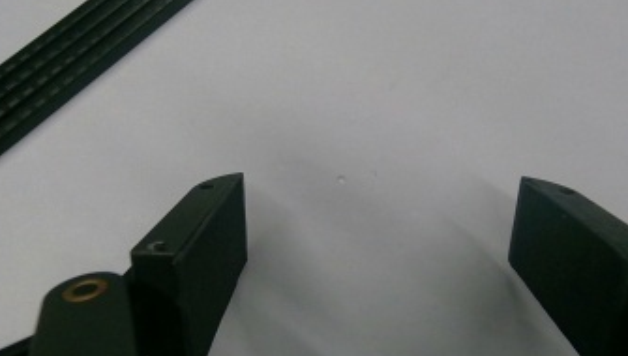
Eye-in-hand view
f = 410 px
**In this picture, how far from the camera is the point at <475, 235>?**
11.3 centimeters

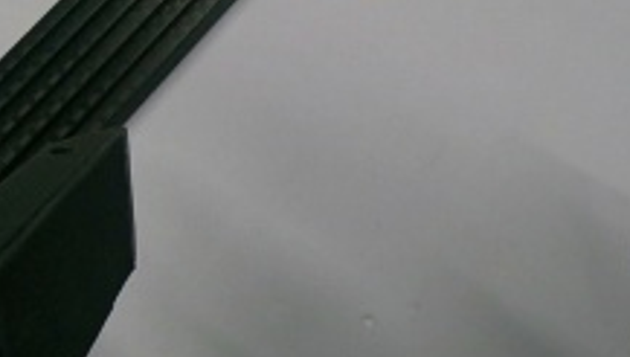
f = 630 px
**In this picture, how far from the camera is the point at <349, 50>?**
15.3 centimeters

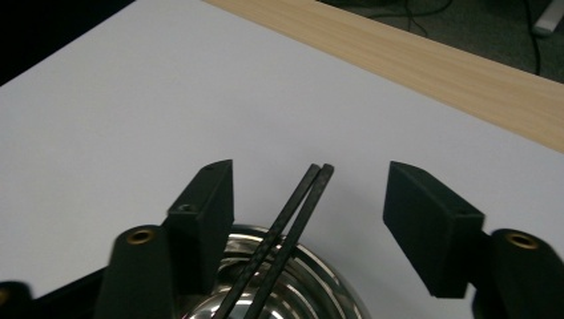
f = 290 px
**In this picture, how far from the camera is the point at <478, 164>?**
21.0 centimeters

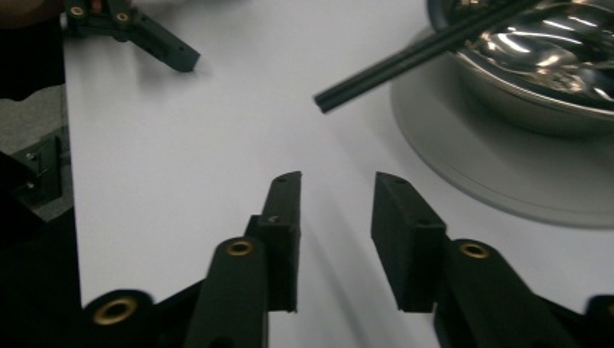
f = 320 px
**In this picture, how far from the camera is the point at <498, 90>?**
13.5 centimeters

